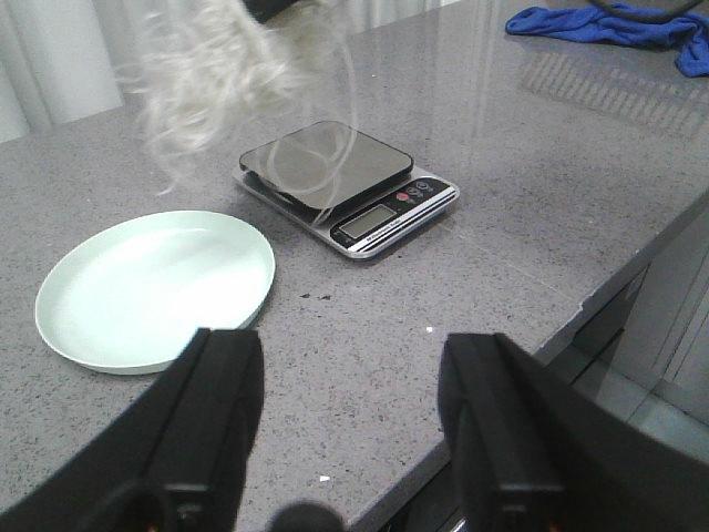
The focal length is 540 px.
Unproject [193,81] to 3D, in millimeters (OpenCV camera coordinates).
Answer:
(-103, -102, 349)

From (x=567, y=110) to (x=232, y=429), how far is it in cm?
71.9

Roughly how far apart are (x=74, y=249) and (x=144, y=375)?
151 mm

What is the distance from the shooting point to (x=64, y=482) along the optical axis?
0.227 ft

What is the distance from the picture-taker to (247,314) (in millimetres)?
400

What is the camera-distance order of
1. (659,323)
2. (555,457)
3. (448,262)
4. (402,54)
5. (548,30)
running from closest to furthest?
(555,457) → (448,262) → (402,54) → (548,30) → (659,323)

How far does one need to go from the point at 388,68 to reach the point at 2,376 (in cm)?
65.9

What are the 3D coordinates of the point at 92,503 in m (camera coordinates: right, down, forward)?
(-0.032, 0.031, 0.066)

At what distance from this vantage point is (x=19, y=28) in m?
0.666

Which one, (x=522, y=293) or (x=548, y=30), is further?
(x=548, y=30)

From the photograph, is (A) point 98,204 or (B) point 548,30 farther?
(B) point 548,30

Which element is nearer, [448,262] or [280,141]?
[448,262]

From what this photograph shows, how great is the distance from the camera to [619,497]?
6.5 cm

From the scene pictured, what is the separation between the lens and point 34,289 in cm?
46.0

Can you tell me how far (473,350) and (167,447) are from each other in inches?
2.24

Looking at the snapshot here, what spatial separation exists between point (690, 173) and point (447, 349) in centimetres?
59.0

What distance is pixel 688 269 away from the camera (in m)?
1.099

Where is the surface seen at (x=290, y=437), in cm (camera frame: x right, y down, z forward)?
(-4.1, 12.4, 34.5)

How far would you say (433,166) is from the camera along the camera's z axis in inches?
23.89

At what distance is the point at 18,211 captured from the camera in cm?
55.4

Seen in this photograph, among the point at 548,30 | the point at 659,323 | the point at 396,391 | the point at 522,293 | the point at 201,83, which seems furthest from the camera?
the point at 659,323

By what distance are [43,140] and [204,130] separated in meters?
0.434

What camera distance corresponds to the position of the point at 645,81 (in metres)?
0.782
